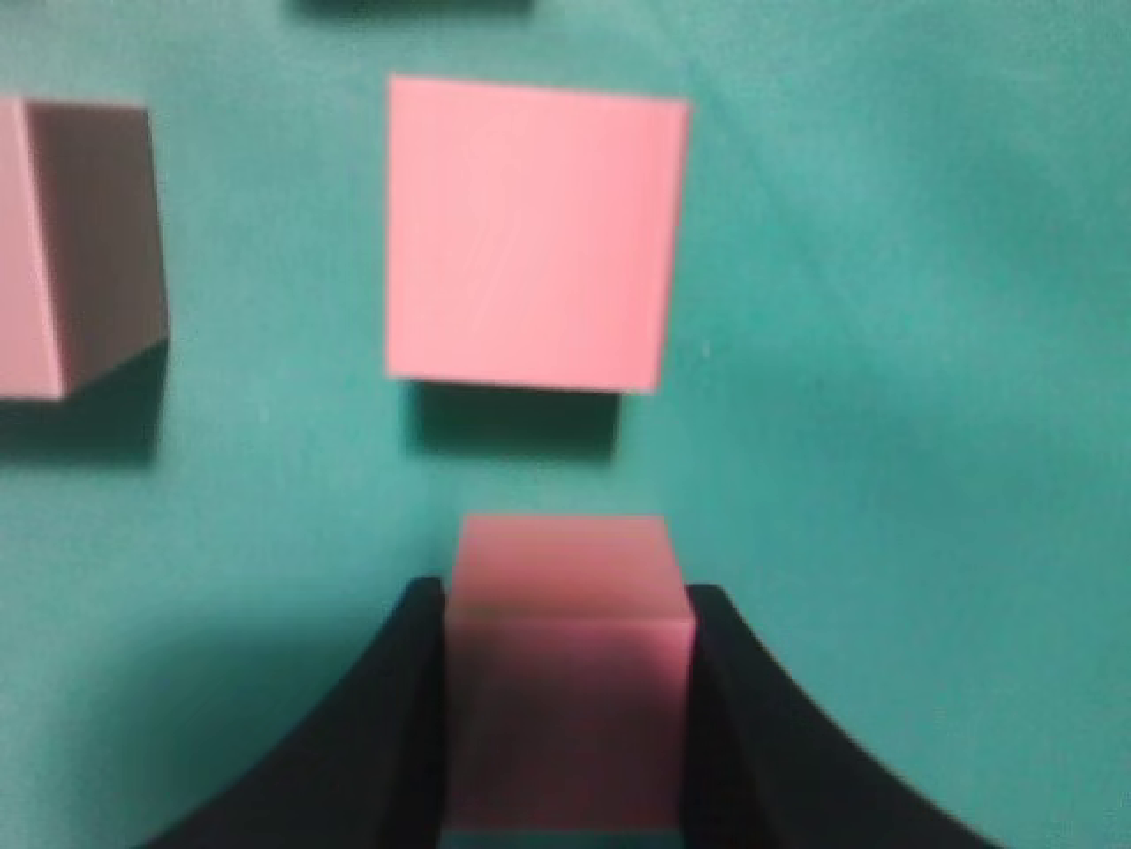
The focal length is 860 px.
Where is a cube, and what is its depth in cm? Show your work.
Position in the image: (536, 195)
Endpoints: (516, 386), (540, 89)
Span in pixels = sqrt((540 - 516)^2 + (386 - 89)^2) = 298 px
Actual span: about 3.0 cm
Distance = focal length * actual span / span in pixels = 860 * 3.0 / 298 = 8.7 cm
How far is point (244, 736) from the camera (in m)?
0.139
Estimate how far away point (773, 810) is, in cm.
8.0
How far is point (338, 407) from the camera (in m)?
0.123
